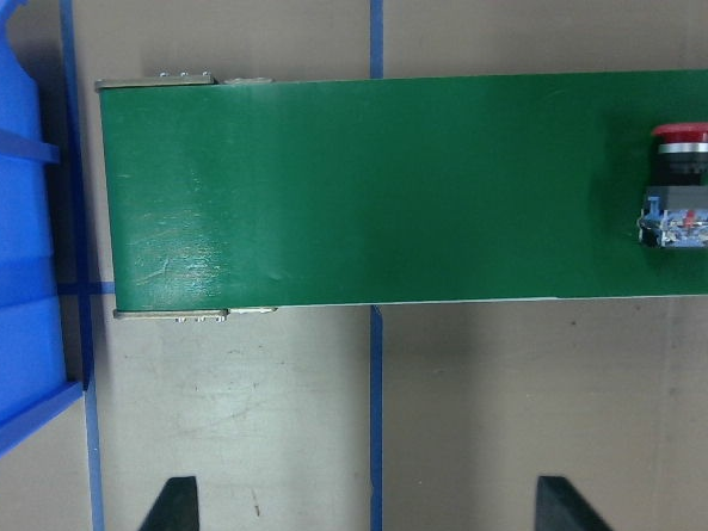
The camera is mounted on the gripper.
### What is the forward (approach-axis) distance from the jaw tips to the red-capped button? Answer in millimetres.
I'd say 218mm.

### how far left-right is the red-capped button relative to the hand
Answer in millimetres.
Probably 210mm to the right.

